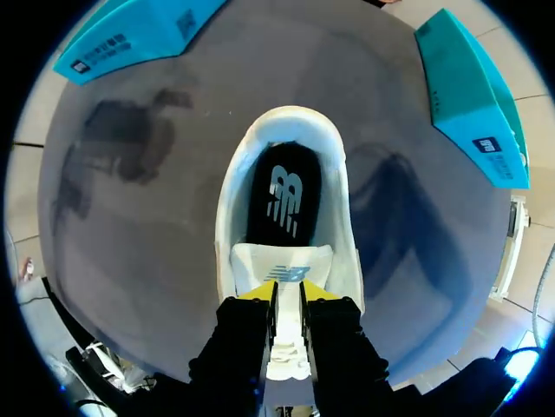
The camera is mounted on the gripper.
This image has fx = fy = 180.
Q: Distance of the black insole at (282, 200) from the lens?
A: 15.3 centimetres.
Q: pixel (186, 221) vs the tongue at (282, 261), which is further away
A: Pixel (186, 221).
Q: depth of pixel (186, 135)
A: 17.3 centimetres.
